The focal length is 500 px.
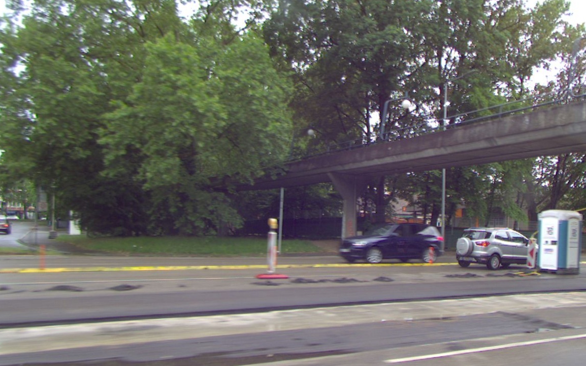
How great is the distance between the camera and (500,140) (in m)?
19.5

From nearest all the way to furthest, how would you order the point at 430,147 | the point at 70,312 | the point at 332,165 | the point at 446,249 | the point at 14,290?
the point at 70,312 → the point at 14,290 → the point at 446,249 → the point at 430,147 → the point at 332,165

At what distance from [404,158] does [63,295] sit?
1901 cm

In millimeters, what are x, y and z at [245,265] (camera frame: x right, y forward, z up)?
(-1591, 16672, -2652)

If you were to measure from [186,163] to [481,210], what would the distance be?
70.6 ft

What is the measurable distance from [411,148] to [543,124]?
721cm

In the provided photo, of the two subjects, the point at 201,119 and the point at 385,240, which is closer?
the point at 385,240

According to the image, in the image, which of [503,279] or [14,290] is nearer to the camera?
[14,290]

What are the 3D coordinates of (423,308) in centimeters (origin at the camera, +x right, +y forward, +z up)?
(248, 922, -230)

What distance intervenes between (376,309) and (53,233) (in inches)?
1585

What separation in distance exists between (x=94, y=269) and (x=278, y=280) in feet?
17.7

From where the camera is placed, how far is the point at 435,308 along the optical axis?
927cm

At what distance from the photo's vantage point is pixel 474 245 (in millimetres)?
18486

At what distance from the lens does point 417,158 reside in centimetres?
2514

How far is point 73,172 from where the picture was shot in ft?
120

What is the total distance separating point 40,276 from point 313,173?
2393 centimetres

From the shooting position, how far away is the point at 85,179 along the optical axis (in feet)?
120

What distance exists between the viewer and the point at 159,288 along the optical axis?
10710mm

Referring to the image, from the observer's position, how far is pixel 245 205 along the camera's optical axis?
52.8 m

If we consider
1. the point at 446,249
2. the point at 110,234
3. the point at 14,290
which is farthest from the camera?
the point at 110,234

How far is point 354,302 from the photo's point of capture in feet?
32.4

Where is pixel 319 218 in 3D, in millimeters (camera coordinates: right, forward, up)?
(2193, 41241, -2844)
